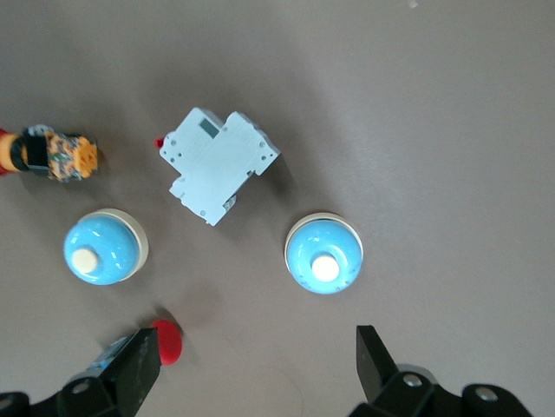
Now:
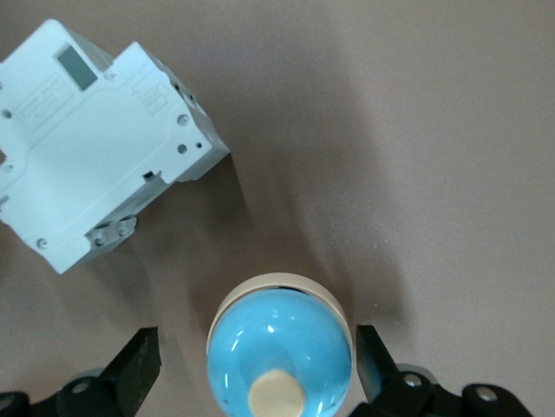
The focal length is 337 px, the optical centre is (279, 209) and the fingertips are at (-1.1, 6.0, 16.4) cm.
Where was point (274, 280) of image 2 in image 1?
[315, 216]
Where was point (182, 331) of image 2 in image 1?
[269, 252]
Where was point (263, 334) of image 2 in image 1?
[314, 241]
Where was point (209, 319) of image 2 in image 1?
[283, 243]
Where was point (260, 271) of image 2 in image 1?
[307, 213]
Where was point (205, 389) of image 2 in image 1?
[287, 280]
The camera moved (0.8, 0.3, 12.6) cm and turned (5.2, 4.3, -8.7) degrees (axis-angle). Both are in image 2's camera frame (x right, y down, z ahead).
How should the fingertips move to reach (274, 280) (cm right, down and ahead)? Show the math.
Match in image 1: (315, 216)
Lens distortion: small
Corrected for the turn = (315, 216) rotated by (-5.2, -4.3, 8.7) degrees = (286, 250)
Shift in y = 250 - 280 = -30 px
Pixels from centre = 250 - 209 = 41 px
Depth = (focal length · move down - pixels from centre · move ahead) / shift = (337 · 0.3 - 41 · 12.6) / (-30) = (101.1 - 516.6) / (-30) = -415.5 / (-30) = 13.8 cm
Right of the camera = (x - centre x) · depth / focal length = (274 - 279) · 13.8 / 337 = -0.2 cm
Down from the camera = (y - centre y) · depth / focal length = (280 - 209) · 13.8 / 337 = 2.9 cm
From the fingertips = (right, down, depth) - fingertips = (-0.2, 2.9, 13.8) - (-1.1, 6.0, 16.4) = (0.9, -3.1, -2.6) cm
If I closed now, would that point be between the fingertips? no
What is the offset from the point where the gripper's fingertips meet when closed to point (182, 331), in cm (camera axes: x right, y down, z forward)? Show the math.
Match in image 1: (269, 252)
Lens distortion: small
Corrected for the turn = (269, 252) rotated by (-5.2, -4.3, 8.7) degrees = (234, 280)
Shift in x = 234 - 182 = 52 px
Pixels from centre = 234 - 279 = -45 px
Depth = (focal length · move right - pixels from centre · move ahead) / shift = (337 · 0.8 - (-45) · 12.6) / 52 = (269.6 - (-567)) / 52 = 836.6 / 52 = 16.1 cm
Right of the camera = (x - centre x) · depth / focal length = (182 - 279) · 16.1 / 337 = -4.6 cm
Down from the camera = (y - centre y) · depth / focal length = (331 - 209) · 16.1 / 337 = 5.8 cm
From the fingertips = (right, down, depth) - fingertips = (-4.6, 5.8, 16.1) - (-1.1, 6.0, 16.4) = (-3.5, -0.2, -0.3) cm
If I closed now, would that point be between the fingertips? maybe
